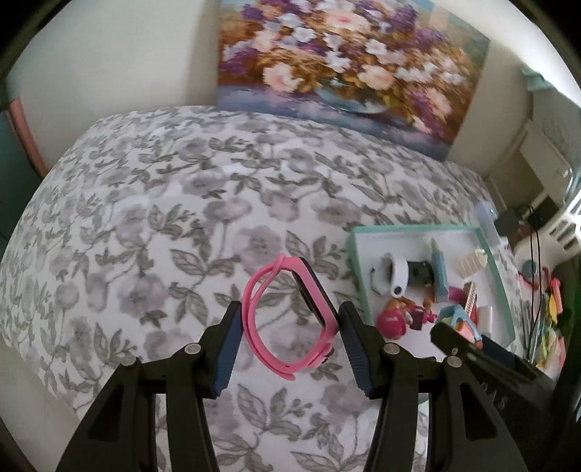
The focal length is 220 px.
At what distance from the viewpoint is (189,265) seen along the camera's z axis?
25.7 cm

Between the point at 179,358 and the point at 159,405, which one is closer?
the point at 179,358

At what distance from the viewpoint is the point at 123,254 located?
0.251m

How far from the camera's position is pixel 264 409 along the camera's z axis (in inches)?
7.38

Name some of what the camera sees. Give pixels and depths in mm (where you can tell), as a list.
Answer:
- flowered tablecloth [145, 225]: 276 mm
- tray [503, 286]
- pink watch [288, 319]: 240 mm

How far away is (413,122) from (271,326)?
0.513 m

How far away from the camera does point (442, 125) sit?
376 mm

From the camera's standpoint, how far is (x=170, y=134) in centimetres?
38.9

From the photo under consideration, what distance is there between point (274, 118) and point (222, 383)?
1.656 ft

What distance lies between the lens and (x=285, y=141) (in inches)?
15.52

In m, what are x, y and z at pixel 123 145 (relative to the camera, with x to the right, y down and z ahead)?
(-0.387, -0.243, 0.371)

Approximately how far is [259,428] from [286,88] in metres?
0.583

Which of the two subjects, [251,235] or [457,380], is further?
[251,235]

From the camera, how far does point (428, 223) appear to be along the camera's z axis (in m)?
0.335

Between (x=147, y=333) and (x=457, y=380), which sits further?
(x=147, y=333)

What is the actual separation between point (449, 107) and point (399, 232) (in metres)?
0.371

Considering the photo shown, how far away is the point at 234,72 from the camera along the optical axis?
0.372m

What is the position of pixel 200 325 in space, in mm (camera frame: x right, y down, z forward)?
(-99, 84, 225)
